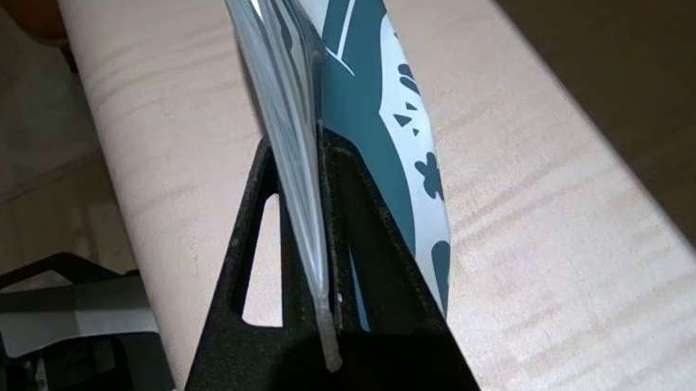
Point 151,50 — depth?
Answer: Roughly 31.4 cm
Give me the depth of point 68,212.
Answer: Roughly 117.3 cm
What's the straight distance from point 494,129 over to point 475,158?
Answer: Roughly 1.7 cm
Depth of point 475,158 from the viewer?
Answer: Roughly 28.2 cm
Could you work out the distance between point 177,318 and point 68,212?
Answer: Roughly 103.7 cm
how much deeper in the frame is point 494,129 than point 383,122
Answer: Roughly 13.8 cm
